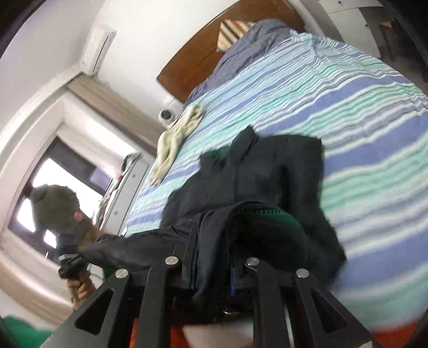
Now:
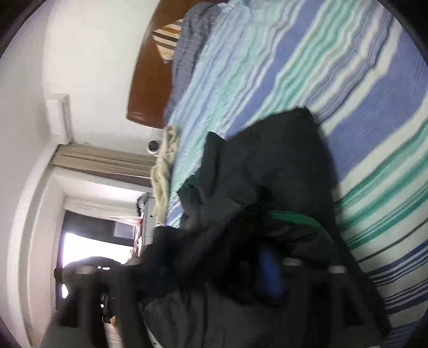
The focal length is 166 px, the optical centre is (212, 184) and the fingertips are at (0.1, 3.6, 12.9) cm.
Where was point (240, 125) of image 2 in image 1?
[272, 131]
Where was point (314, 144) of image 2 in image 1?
[316, 164]
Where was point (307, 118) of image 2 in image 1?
[319, 146]
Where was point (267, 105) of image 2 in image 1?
[297, 128]
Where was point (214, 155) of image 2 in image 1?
[250, 141]
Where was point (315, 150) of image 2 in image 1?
[315, 168]
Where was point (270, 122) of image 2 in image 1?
[295, 139]
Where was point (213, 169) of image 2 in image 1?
[245, 149]
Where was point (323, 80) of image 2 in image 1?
[336, 130]
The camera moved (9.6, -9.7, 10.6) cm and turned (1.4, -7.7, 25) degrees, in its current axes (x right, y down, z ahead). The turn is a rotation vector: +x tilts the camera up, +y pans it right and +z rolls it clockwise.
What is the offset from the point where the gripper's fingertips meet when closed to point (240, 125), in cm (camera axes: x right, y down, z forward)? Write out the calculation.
Match in image 1: (272, 131)
Lens distortion: too large to triangulate
Depth ≈ 32.6 cm
Right of the camera ≈ 5.8 cm
Down from the camera ≈ -12.1 cm
From the fingertips = (right, down, depth) − fingertips = (5.8, -12.1, 32.6) − (0.1, 3.6, 12.9) = (5.7, -15.7, 19.7) cm
Between the fingers? no
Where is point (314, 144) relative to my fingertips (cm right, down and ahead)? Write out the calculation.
Match in image 1: (316, 164)
Lens distortion: too large to triangulate
Depth ≈ 13.1 cm
Right of the camera ≈ 9.6 cm
Down from the camera ≈ -3.8 cm
From the fingertips = (right, down, depth) − fingertips = (9.6, -3.8, 13.1) − (0.1, 3.6, 12.9) = (9.5, -7.4, 0.2) cm
Between the fingers? no
